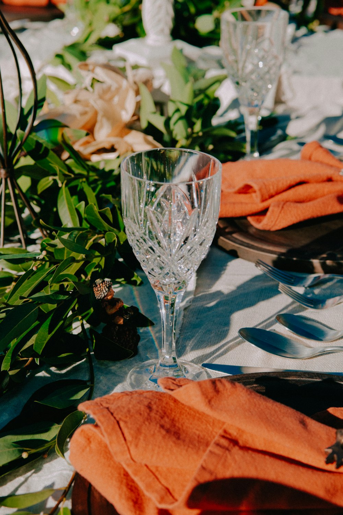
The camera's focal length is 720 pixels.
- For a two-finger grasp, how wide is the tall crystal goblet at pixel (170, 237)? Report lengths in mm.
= 70
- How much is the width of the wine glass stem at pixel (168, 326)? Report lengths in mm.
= 12
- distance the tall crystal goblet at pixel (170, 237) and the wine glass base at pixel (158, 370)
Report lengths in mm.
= 122
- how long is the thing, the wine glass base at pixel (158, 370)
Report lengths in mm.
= 67
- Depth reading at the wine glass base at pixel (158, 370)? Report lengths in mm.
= 624
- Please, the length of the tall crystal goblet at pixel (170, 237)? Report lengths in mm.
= 199
